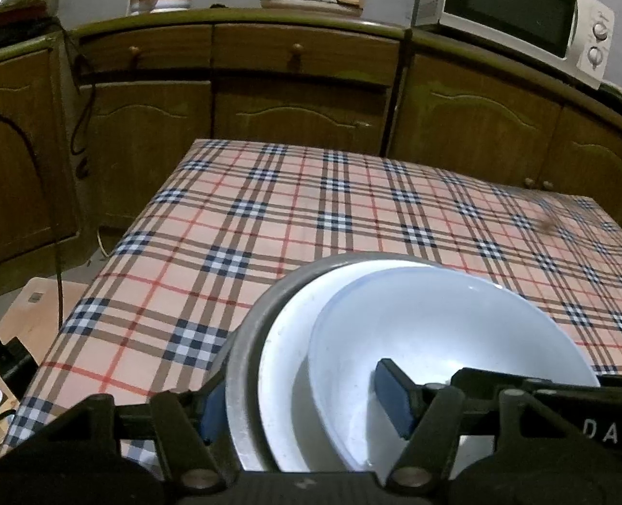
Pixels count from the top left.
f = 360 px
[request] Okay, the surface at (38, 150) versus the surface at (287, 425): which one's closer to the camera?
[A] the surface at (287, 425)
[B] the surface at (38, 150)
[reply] A
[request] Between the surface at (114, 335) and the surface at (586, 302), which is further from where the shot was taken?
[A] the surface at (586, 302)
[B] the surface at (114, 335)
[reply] A
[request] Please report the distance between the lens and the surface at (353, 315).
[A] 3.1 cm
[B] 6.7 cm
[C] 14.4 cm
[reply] C
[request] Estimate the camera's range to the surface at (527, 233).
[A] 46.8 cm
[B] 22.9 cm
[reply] A
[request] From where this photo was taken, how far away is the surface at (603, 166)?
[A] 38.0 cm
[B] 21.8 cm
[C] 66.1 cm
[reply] C
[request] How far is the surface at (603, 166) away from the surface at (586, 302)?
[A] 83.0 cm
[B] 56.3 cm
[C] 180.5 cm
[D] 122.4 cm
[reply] B
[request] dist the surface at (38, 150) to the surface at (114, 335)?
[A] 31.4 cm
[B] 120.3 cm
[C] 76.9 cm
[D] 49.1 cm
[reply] C
